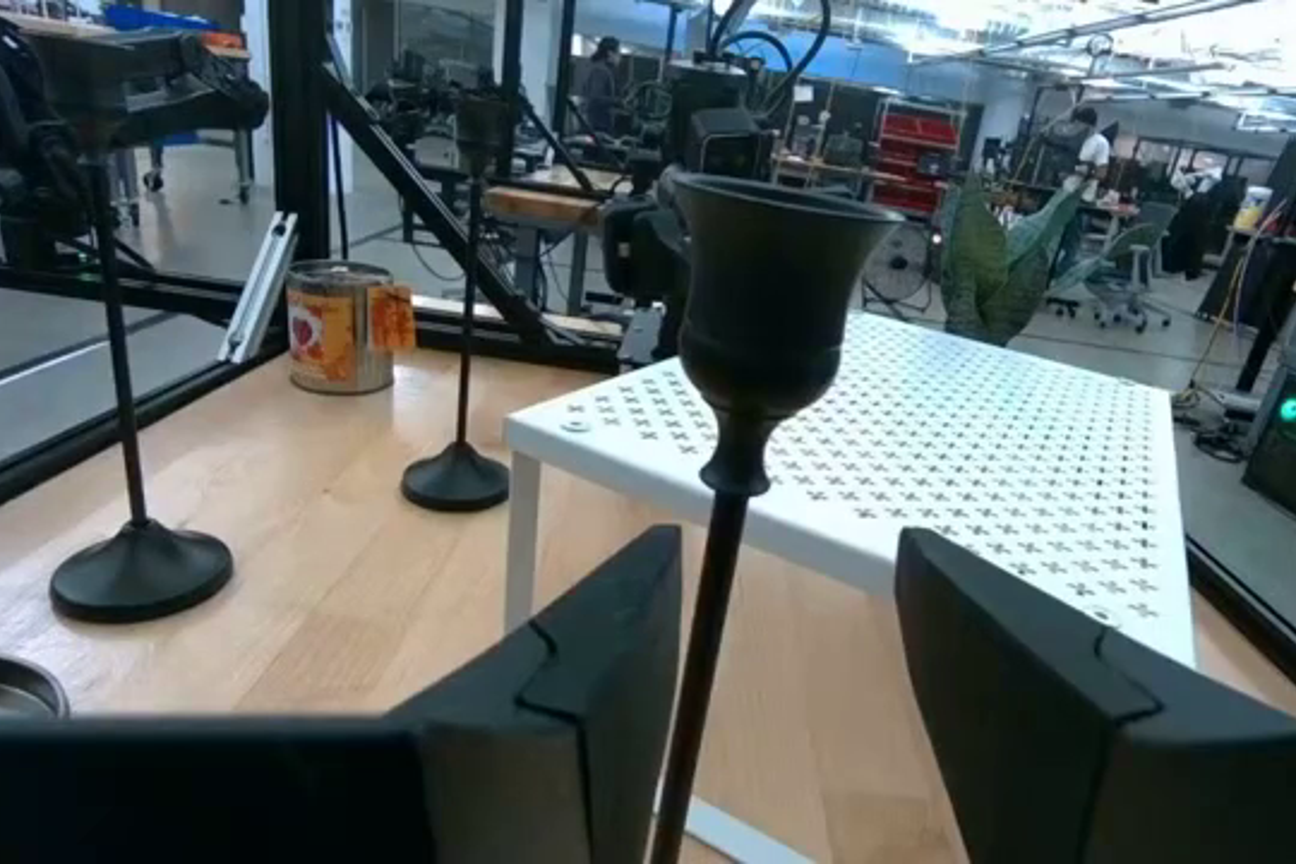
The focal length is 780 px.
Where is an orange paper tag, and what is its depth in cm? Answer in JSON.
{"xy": [390, 298], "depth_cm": 59.5}
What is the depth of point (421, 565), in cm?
40.9
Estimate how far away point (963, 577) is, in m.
0.087
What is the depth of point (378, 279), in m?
0.595
